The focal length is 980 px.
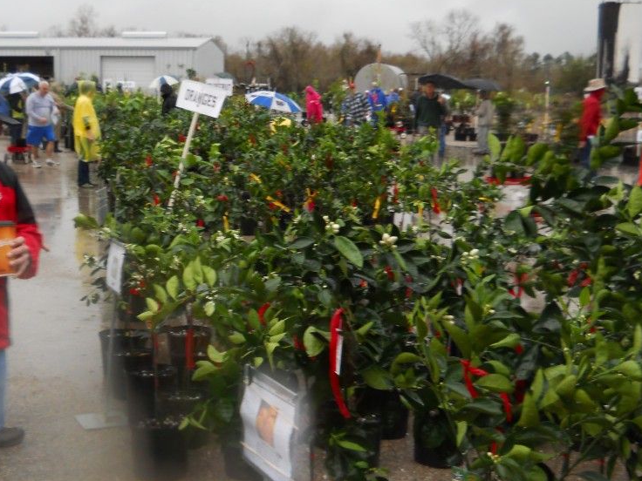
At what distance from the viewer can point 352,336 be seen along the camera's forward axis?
2788 mm

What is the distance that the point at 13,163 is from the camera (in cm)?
2060

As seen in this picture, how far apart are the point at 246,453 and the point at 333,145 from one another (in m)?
6.10

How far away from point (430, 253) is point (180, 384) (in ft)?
6.91

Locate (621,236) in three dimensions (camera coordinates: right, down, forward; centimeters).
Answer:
(98, -1, 323)

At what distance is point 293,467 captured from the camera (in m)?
2.75

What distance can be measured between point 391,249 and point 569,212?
1.90 ft

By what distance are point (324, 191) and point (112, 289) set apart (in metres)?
2.98

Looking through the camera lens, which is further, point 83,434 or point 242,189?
point 242,189

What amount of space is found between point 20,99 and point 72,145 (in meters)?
1.76

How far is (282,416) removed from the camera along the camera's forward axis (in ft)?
9.03

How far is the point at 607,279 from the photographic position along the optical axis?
10.5 ft

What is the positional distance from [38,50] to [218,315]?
52.5 metres

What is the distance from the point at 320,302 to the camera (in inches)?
111

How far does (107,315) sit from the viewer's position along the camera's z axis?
7.87 m

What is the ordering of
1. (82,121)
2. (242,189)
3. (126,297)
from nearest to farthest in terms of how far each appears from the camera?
(126,297)
(242,189)
(82,121)

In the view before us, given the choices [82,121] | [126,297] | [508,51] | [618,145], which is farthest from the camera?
[508,51]

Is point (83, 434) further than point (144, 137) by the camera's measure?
No

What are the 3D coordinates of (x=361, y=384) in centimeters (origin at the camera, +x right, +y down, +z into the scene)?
(12, 44, 295)

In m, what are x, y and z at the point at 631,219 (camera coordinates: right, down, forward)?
(1.00, -0.07, 3.17)

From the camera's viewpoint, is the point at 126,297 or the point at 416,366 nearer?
the point at 416,366

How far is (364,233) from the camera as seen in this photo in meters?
3.06

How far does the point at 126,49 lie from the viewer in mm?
50721
